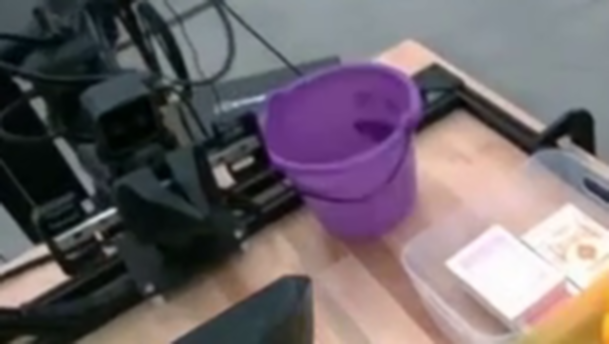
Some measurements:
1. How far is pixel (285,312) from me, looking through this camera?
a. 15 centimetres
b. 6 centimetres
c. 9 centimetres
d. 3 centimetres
c
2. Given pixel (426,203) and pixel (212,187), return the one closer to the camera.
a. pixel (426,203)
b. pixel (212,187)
b
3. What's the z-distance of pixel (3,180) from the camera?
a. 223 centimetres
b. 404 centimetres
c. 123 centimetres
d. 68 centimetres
c
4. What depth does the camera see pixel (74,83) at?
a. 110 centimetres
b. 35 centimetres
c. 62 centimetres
c
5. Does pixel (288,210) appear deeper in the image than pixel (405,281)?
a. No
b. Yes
b
